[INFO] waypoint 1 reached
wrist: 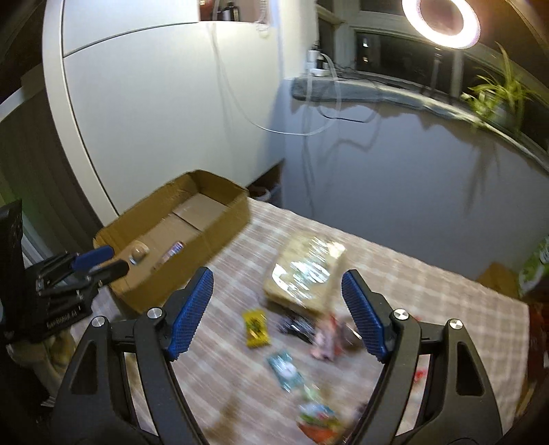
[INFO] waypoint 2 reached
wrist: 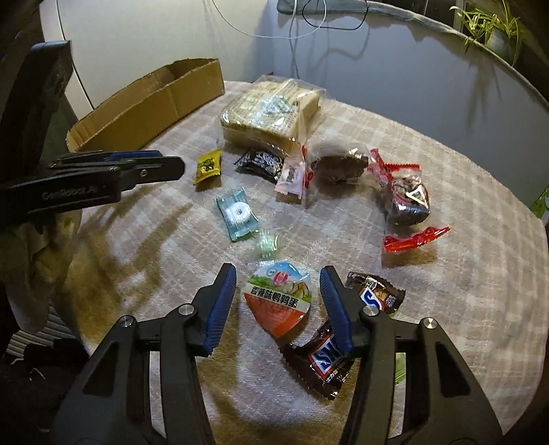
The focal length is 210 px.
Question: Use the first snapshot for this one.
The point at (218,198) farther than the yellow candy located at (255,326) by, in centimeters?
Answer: 18.8

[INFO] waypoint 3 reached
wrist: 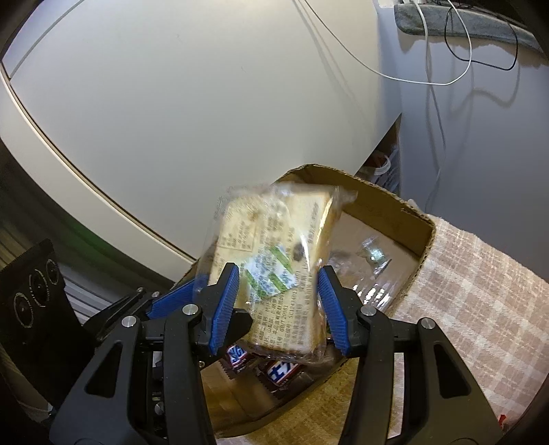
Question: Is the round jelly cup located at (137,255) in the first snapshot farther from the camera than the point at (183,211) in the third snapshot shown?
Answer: Yes.

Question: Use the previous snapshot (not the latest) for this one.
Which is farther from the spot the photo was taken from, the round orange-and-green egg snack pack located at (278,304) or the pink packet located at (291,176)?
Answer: pink packet

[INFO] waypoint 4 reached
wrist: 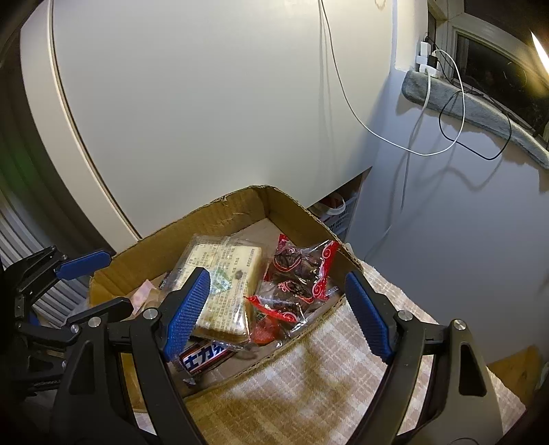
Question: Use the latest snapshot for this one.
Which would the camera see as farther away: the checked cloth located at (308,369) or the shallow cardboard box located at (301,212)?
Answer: shallow cardboard box

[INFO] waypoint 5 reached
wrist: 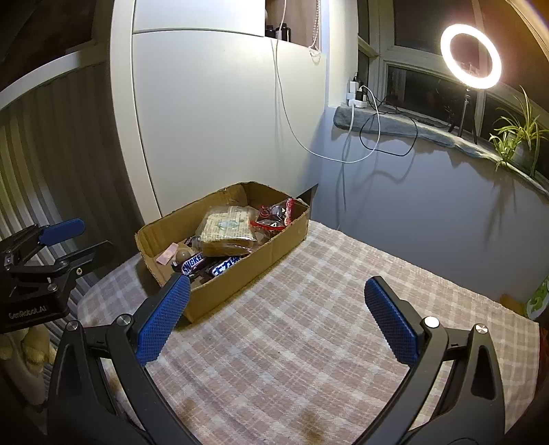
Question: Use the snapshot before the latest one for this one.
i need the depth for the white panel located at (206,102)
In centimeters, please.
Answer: 21.4

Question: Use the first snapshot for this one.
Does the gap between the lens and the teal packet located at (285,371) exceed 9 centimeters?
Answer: Yes.

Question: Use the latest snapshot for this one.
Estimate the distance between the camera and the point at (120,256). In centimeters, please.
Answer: 42.6

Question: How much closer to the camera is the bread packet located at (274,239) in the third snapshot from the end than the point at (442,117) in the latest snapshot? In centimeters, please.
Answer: 77.5

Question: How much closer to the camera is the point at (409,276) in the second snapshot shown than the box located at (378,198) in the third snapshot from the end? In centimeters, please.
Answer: 4.8

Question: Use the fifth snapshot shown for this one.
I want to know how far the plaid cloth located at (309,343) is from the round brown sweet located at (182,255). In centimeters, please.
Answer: 22.9

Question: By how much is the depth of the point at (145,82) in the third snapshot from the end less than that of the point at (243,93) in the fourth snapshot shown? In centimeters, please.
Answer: 8.8

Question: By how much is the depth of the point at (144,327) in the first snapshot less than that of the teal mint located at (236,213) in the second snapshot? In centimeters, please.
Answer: 10.3

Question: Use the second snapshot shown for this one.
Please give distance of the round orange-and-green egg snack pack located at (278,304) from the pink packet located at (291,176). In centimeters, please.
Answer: 10.7

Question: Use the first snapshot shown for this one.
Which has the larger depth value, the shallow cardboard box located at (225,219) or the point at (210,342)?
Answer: shallow cardboard box located at (225,219)

